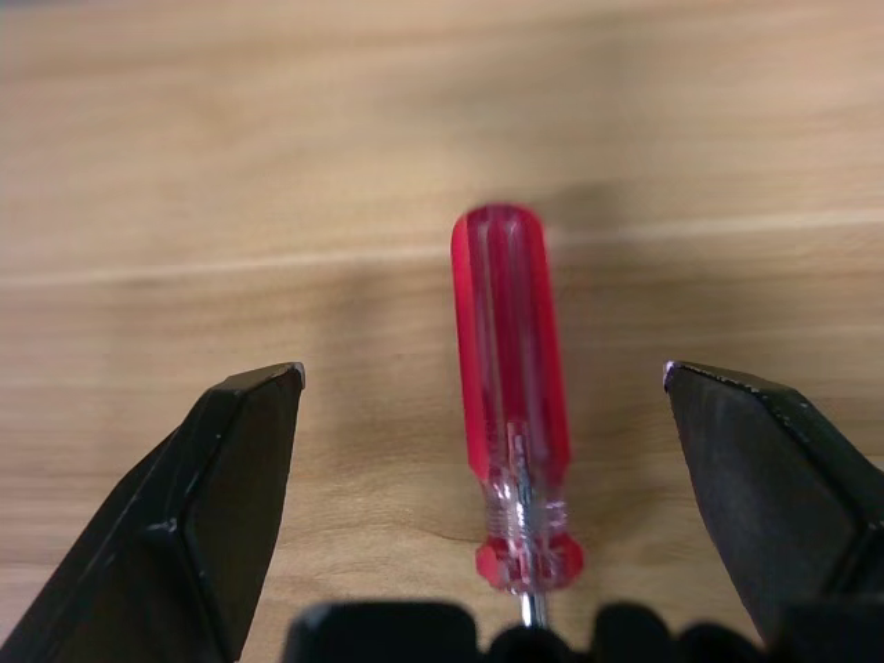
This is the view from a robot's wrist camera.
[request] the red-handled screwdriver at (508, 394) how wide
Use centimetres. Format: JSON
[reply] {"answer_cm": 2.1}
[request] Need depth of the red-handled screwdriver at (508, 394) from the camera. Use centimetres. Format: JSON
[reply] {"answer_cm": 11.5}
